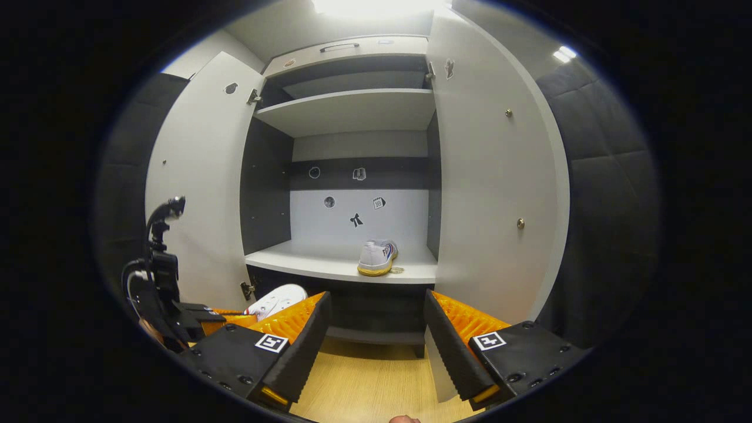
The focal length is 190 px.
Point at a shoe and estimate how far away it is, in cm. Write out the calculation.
Pixel: (379, 251)
Edge pixels: (360, 253), (392, 260)
Size in the image = √((392 − 360)² + (260 − 253)²) = 33 px
Actual size ≈ 6.6 cm
Depth = focal length × actual size ÷ size in the image = 190 × 6.6 ÷ 33 = 38.0 cm
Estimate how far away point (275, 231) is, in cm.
54.7
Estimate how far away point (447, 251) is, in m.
0.285
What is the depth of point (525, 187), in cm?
10.1
